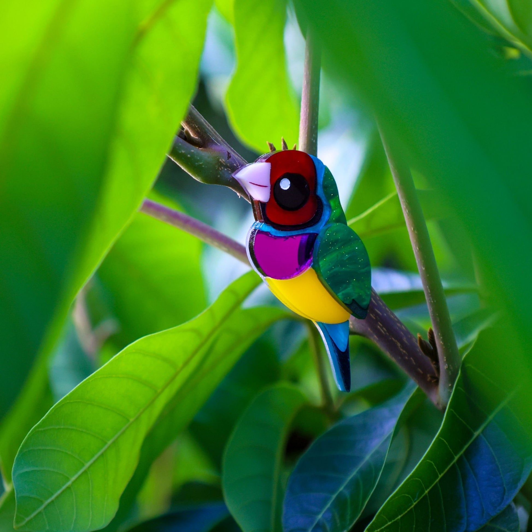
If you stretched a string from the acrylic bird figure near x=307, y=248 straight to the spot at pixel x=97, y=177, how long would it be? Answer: Approximately 6.3 cm.
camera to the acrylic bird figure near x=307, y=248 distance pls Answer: Approximately 18.7 cm.
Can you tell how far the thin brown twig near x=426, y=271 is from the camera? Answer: Approximately 19.8 cm.
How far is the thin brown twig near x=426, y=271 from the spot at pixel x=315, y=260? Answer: Approximately 3.2 cm.
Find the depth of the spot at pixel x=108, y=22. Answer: Approximately 15.0 cm.
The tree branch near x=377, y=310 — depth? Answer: Approximately 20.4 cm.
